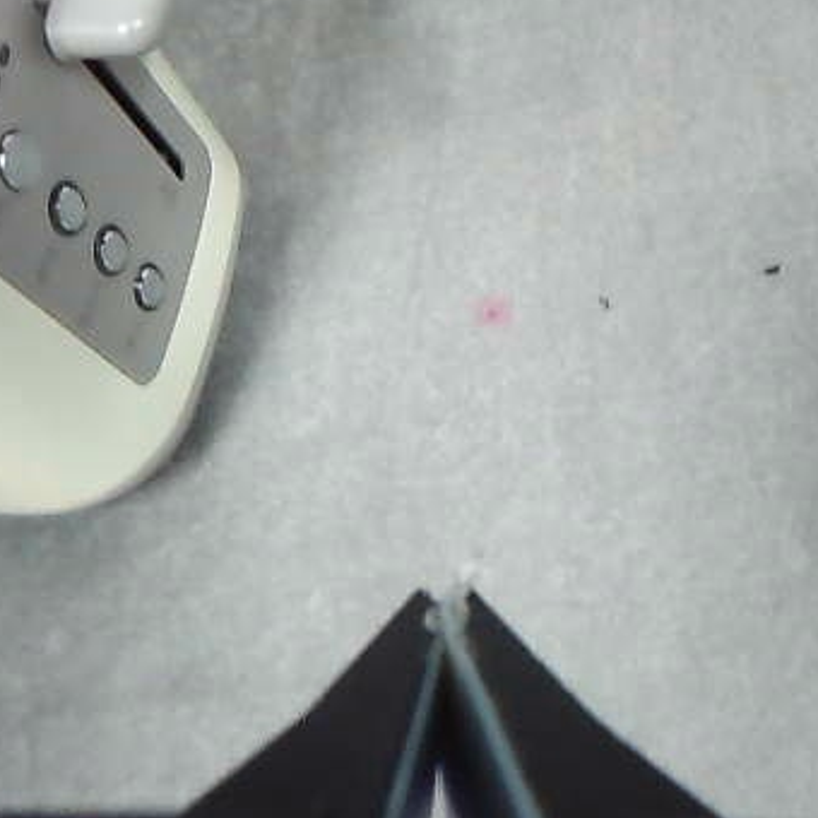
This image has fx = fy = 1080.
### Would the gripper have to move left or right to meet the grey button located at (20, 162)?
Going by the photo, left.

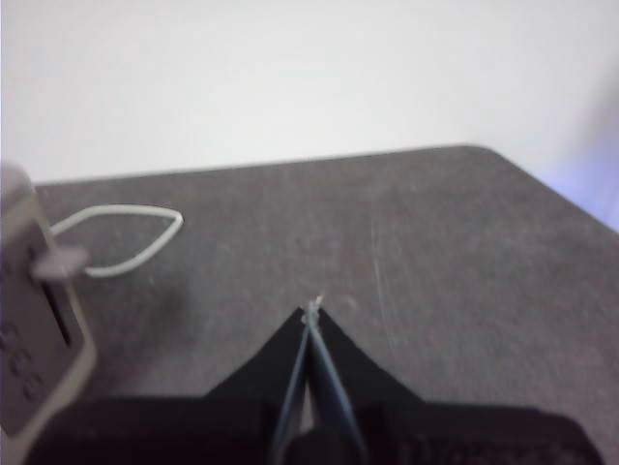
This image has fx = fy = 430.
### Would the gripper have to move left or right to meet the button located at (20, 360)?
Going by the photo, left.

